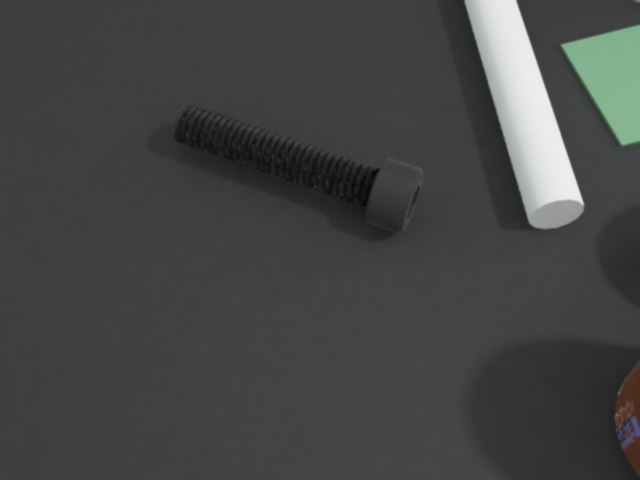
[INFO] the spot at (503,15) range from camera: 44.3 centimetres
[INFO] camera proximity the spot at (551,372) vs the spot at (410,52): the spot at (551,372)
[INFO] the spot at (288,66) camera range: 45.9 centimetres
